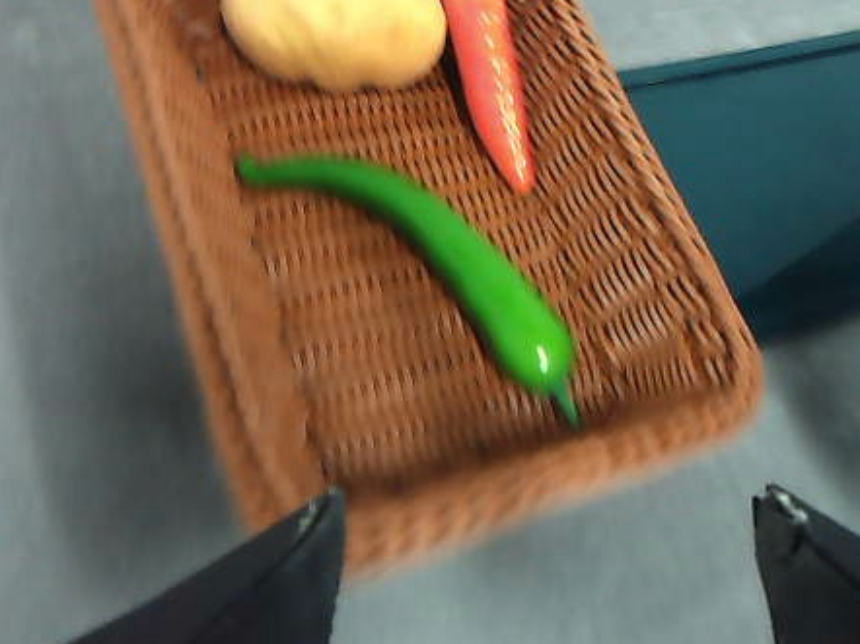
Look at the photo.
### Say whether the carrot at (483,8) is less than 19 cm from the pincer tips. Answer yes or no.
No

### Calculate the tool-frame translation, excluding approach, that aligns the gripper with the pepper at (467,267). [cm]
Left 3.4 cm, then down 2.4 cm

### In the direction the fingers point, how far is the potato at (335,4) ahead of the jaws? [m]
0.271 m

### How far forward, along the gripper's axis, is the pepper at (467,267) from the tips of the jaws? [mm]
222 mm

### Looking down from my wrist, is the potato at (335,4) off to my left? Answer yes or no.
Yes

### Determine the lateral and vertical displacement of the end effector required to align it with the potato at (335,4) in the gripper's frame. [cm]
Left 8.9 cm, then up 7.3 cm

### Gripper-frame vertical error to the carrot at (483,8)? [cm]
Up 7.2 cm

